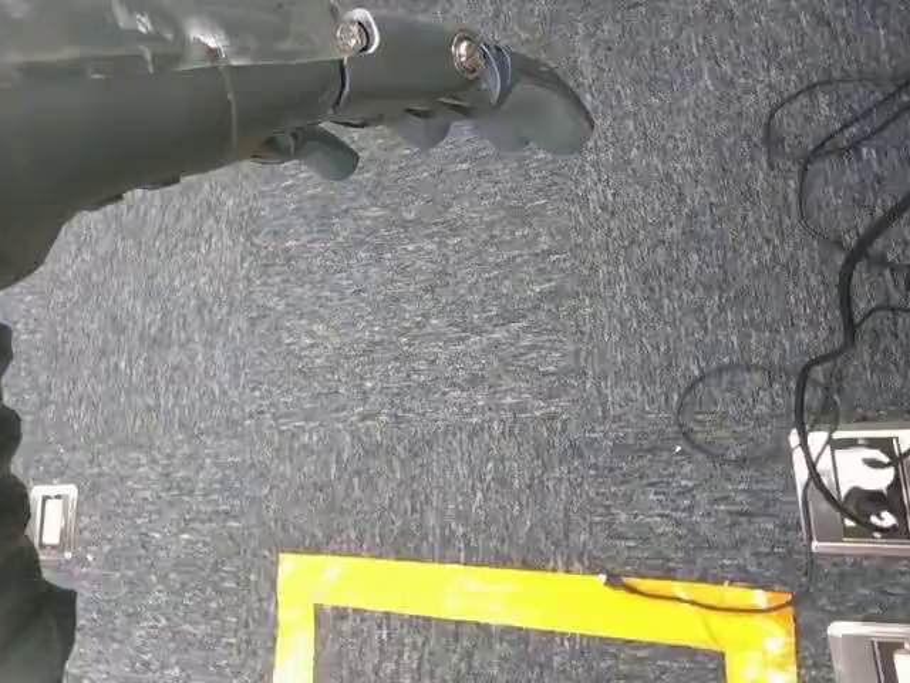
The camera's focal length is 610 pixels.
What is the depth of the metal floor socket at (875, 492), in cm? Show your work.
Actual span ≈ 11.1 cm
Opposite edges: (867, 423), (883, 553)
Apparent span = sqrt((883 - 867)^2 + (553 - 423)^2) = 131 px
Depth = focal length * actual span / apparent span = 610 * 11.1 / 131 = 51.7 cm
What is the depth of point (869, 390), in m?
0.544
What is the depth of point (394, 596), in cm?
70.9
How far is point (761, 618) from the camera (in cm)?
55.2
